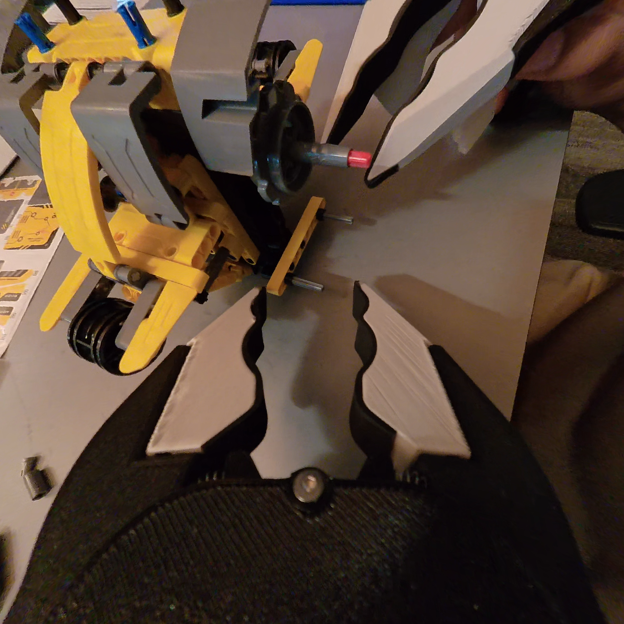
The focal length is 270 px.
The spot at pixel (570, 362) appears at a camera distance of 18.5 centimetres.
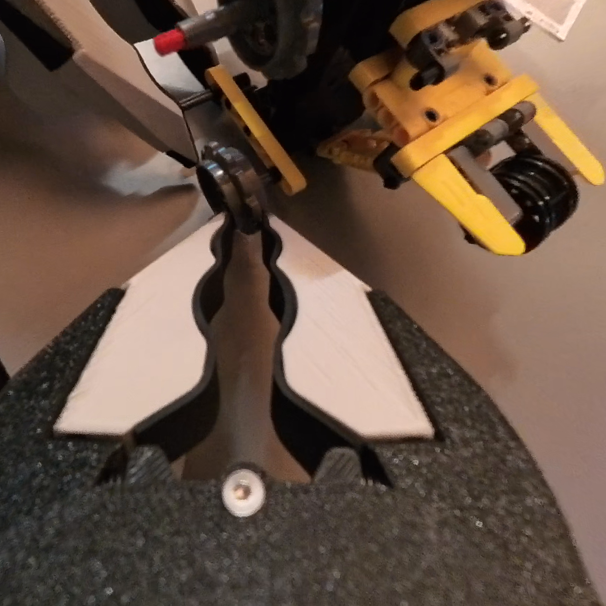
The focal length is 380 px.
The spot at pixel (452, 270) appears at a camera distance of 20.4 centimetres.
